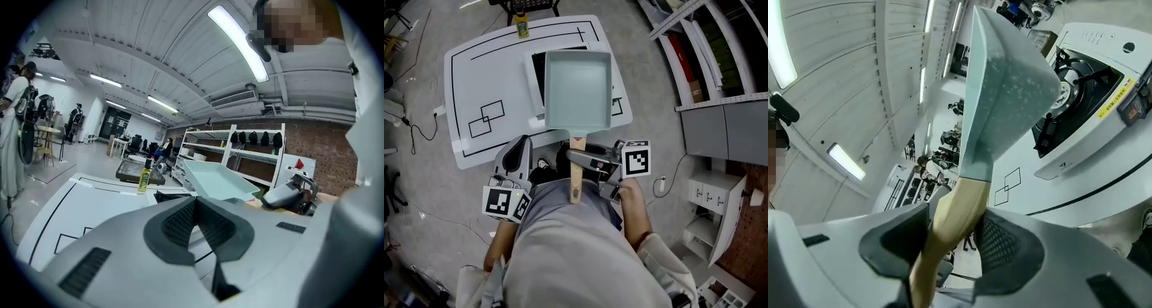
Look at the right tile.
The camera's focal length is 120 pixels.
pixel (915,78) camera distance: 3.4 m
pixel (845,158) distance to camera: 1.4 m
nearer item, pixel (876,151) vs pixel (1005,160): Pixel (1005,160)
more distant: pixel (847,138) or pixel (924,69): Pixel (924,69)
